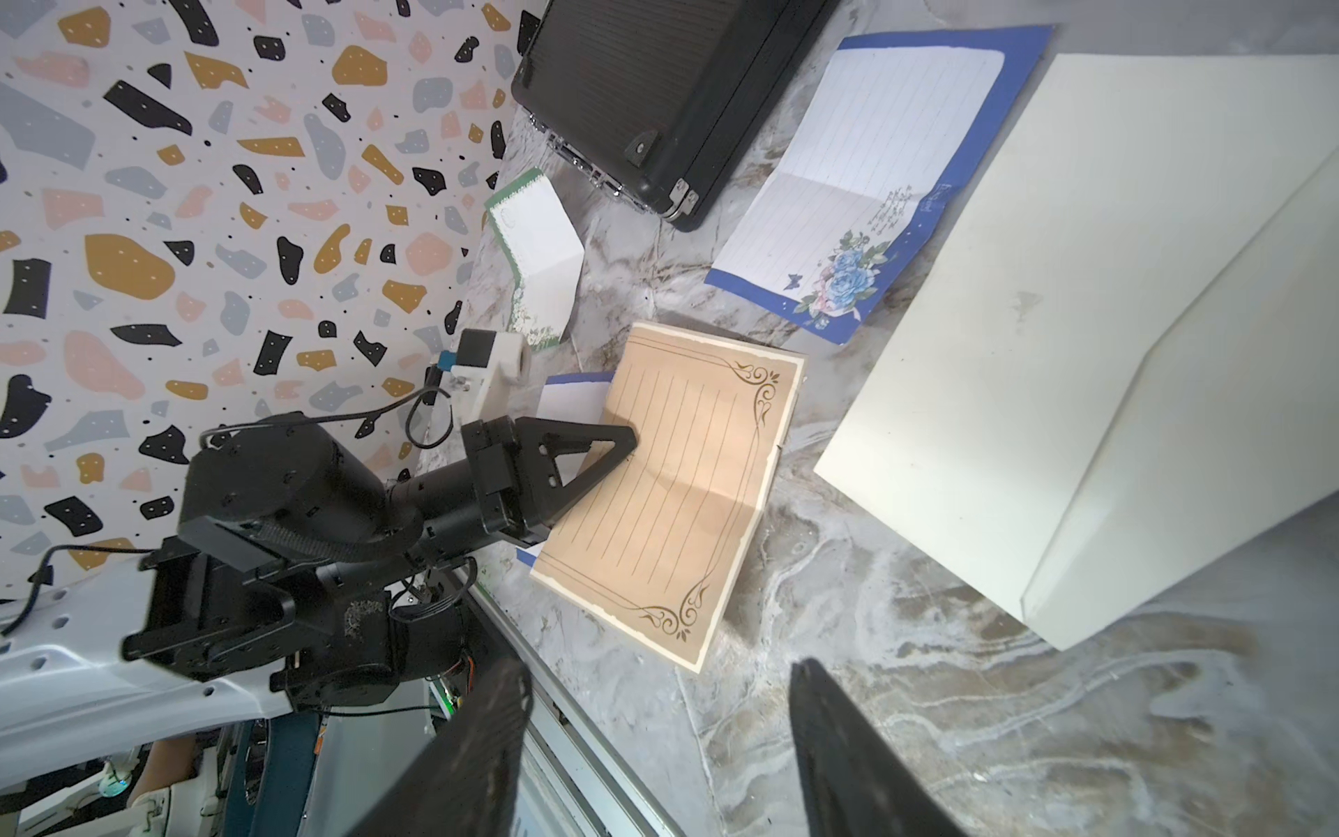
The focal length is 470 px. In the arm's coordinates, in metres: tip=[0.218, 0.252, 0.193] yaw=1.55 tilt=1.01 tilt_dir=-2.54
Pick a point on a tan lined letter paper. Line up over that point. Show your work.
Tan lined letter paper: pixel (674, 492)
Where the gripper would land: (918, 621)
Gap right in the picture ≈ -0.130 m
Gap up in the picture ≈ 0.065 m
Picture right, in the arm's axes = (cos(yaw), sin(yaw)) = (cos(1.55), sin(1.55)) = (0.021, 1.000)
Picture up, in the arm's axes = (-sin(yaw), cos(yaw)) = (-1.000, 0.021)
Move = gap right × picture right + gap up × picture up = -0.130 × (0.021, 1.000) + 0.065 × (-1.000, 0.021) = (-0.068, -0.129) m
Target = tip + move = (0.218, 0.252) + (-0.068, -0.129) = (0.150, 0.123) m
Distance to move = √((-0.068)² + (-0.129)²) = 0.146 m
Lined up to begin with (within 0.02 m)? 0.146 ≥ 0.02, so no
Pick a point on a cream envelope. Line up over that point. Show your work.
Cream envelope: pixel (1049, 325)
Where the gripper would land: (918, 621)
Gap right in the picture ≈ 0.071 m
Gap up in the picture ≈ 0.117 m
Picture right, in the arm's axes = (cos(yaw), sin(yaw)) = (cos(1.55), sin(1.55)) = (0.021, 1.000)
Picture up, in the arm's axes = (-sin(yaw), cos(yaw)) = (-1.000, 0.021)
Move = gap right × picture right + gap up × picture up = 0.071 × (0.021, 1.000) + 0.117 × (-1.000, 0.021) = (-0.116, 0.073) m
Target = tip + move = (0.218, 0.252) + (-0.116, 0.073) = (0.102, 0.325) m
Distance to move = √((-0.116)² + 0.073²) = 0.137 m
Lined up to begin with (within 0.02 m)? 0.137 ≥ 0.02, so no
